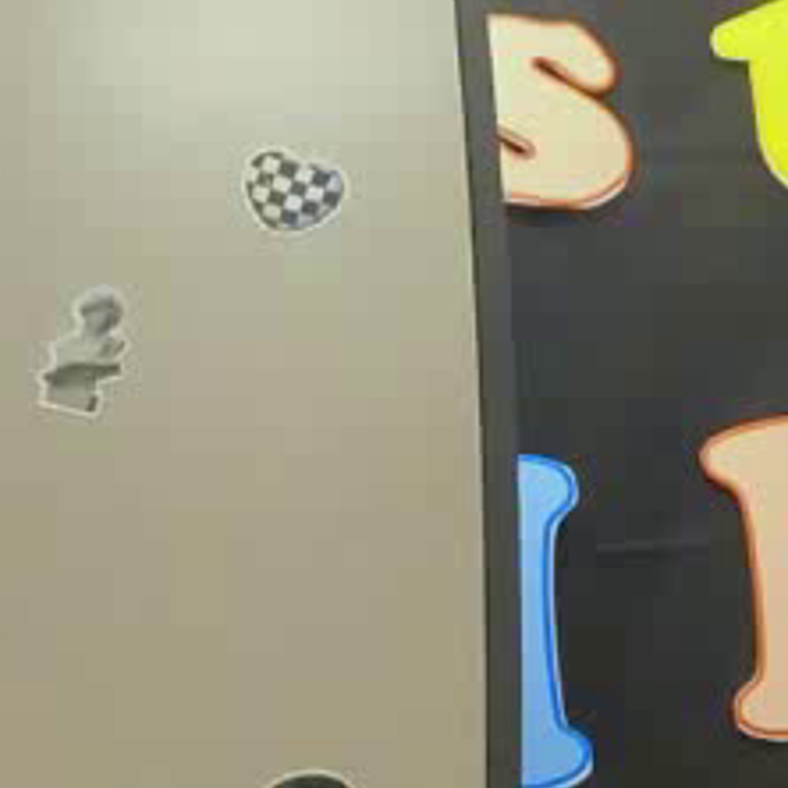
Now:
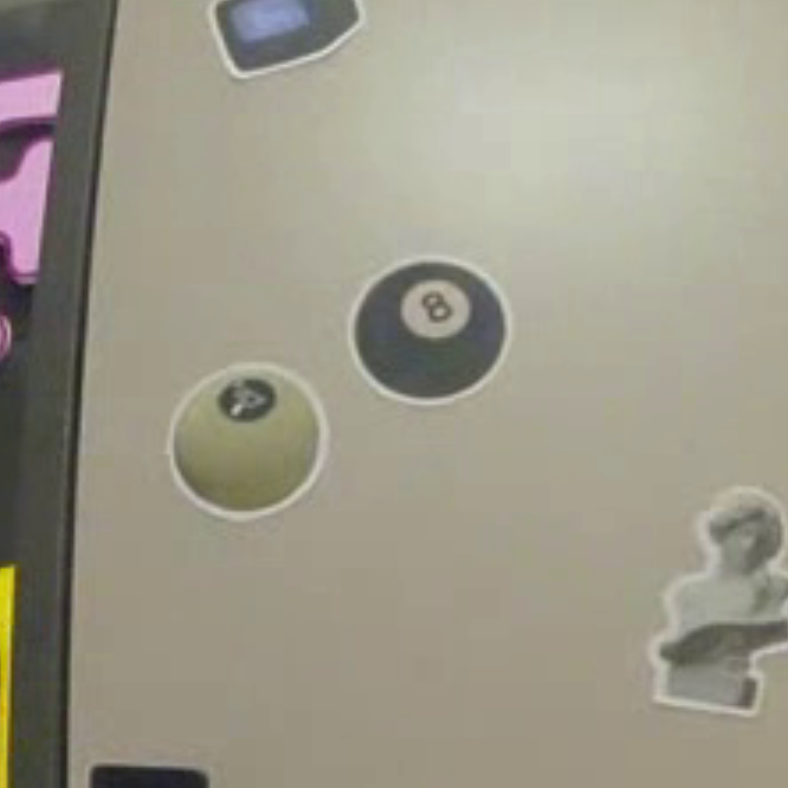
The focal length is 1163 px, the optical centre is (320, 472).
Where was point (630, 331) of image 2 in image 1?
[51, 198]
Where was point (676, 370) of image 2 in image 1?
[72, 221]
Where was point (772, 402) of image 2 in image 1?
[124, 241]
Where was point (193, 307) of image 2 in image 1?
out of view
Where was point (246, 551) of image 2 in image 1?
out of view
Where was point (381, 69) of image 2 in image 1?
out of view
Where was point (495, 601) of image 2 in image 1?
out of view
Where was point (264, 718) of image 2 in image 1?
out of view
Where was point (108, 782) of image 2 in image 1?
out of view
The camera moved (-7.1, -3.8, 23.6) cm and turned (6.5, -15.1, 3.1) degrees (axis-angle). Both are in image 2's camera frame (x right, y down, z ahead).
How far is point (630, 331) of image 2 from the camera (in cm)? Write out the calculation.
Match in image 1: (51, 198)
Lens distortion: too large to triangulate
Estimated depth ≈ 29.4 cm
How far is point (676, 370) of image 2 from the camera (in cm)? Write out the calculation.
Match in image 1: (72, 221)
Lens distortion: too large to triangulate
Estimated depth ≈ 28.8 cm
